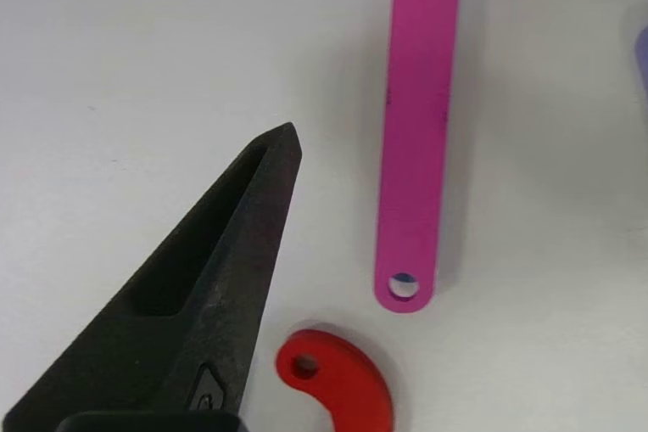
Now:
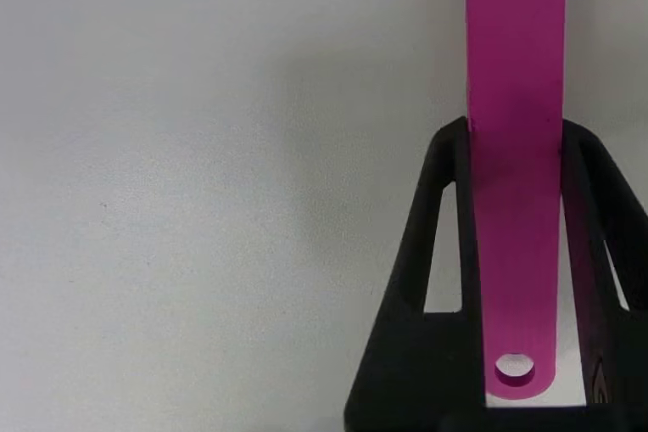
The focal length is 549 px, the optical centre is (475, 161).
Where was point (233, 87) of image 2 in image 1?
[213, 47]
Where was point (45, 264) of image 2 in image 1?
[35, 157]
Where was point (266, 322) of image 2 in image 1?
hidden
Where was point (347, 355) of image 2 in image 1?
hidden
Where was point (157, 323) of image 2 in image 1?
[112, 218]
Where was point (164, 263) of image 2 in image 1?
[130, 170]
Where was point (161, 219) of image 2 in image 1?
[136, 135]
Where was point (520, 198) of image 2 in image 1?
[399, 150]
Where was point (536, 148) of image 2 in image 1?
[414, 116]
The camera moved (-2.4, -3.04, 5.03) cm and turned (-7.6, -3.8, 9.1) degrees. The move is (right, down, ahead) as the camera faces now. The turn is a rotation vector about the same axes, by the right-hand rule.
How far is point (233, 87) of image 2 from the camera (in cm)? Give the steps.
Same point in image 1: (213, 47)
Lens distortion: small
With the camera's turn undone = (213, 47) rotated by (7.6, 3.8, -9.1) degrees = (229, 14)
Disparity in y = 14 − 87 = -73 px
Pixels from centre = 14 − 161 = -147 px
Depth = (focal length × move down − pixels from centre × move ahead) / disparity = (549 × (-3.04) − (-147) × 5.03) / (-73) = (-1668.96 − (-739.41)) / (-73) = -929.55 / (-73) = 12.7 cm
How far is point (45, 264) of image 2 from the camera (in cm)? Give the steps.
Same point in image 1: (35, 157)
Lens distortion: small
With the camera's turn undone = (35, 157) rotated by (7.6, 3.8, -9.1) degrees = (90, 150)
Disparity in y = 150 − 264 = -114 px
Pixels from centre = 150 − 161 = -11 px
Depth = (focal length × move down − pixels from centre × move ahead) / disparity = (549 × (-3.04) − (-11) × 5.03) / (-114) = (-1668.96 − (-55.33)) / (-114) = -1613.63 / (-114) = 14.2 cm
